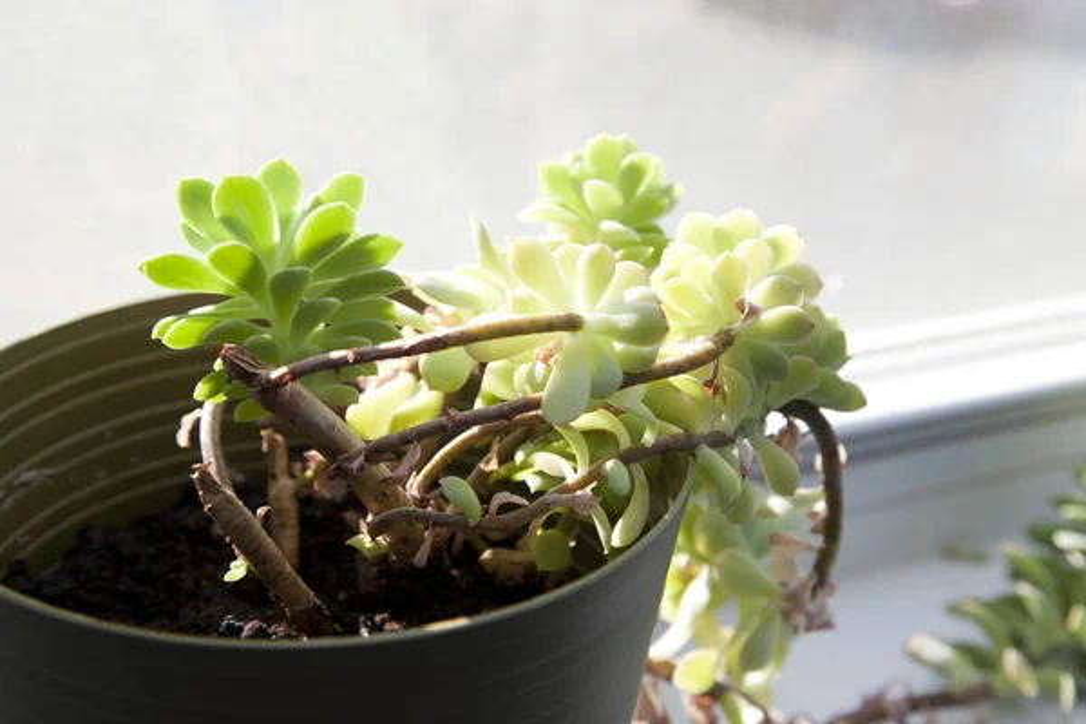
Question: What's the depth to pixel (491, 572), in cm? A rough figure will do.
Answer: 37

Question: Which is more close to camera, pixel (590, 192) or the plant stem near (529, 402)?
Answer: plant stem near (529, 402)

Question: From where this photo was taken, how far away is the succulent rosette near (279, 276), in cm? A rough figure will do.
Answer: 33

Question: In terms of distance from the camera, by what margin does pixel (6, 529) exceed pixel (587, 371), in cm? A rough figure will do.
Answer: 6

